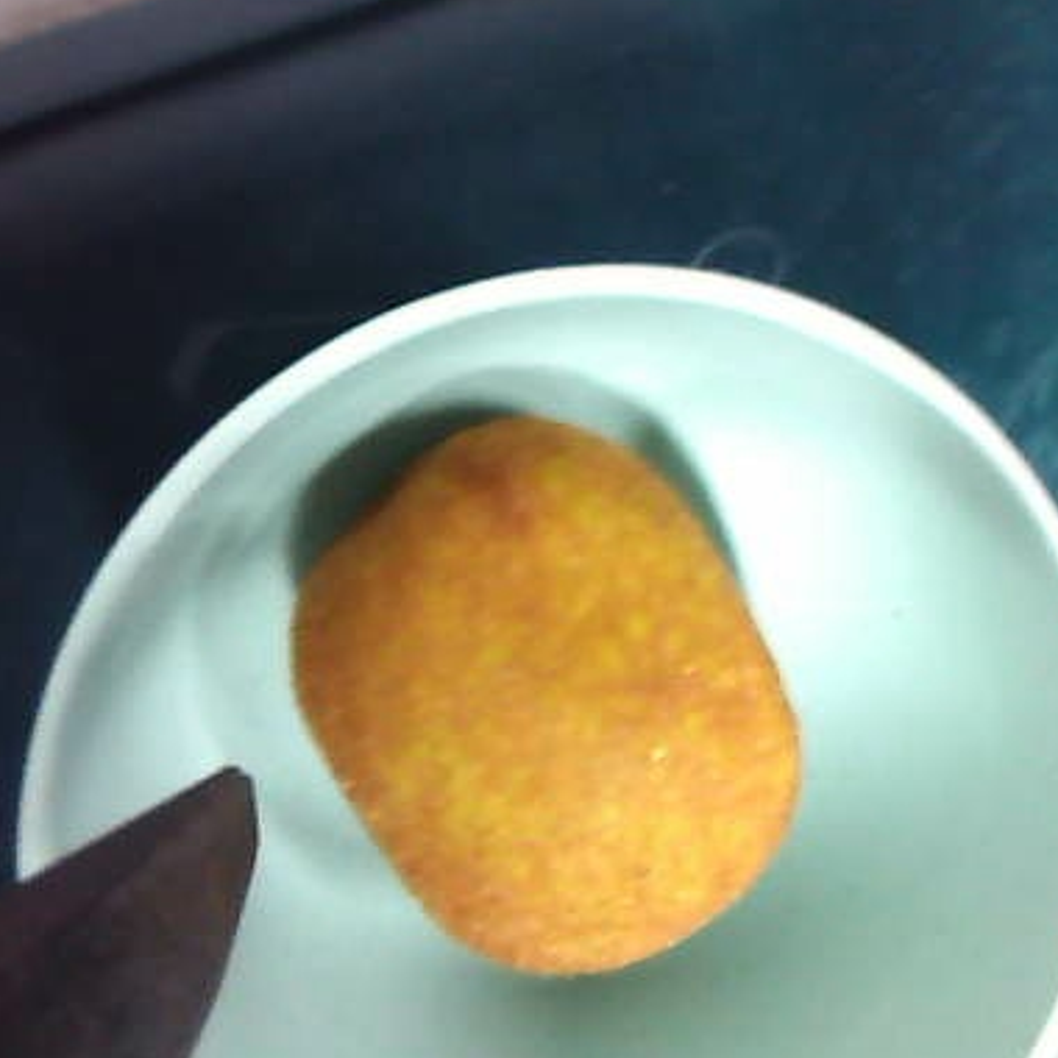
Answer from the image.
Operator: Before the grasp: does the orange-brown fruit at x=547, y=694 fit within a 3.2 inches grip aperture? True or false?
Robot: True.
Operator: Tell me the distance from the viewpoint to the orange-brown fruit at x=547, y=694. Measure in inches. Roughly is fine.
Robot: Roughly 6 inches.
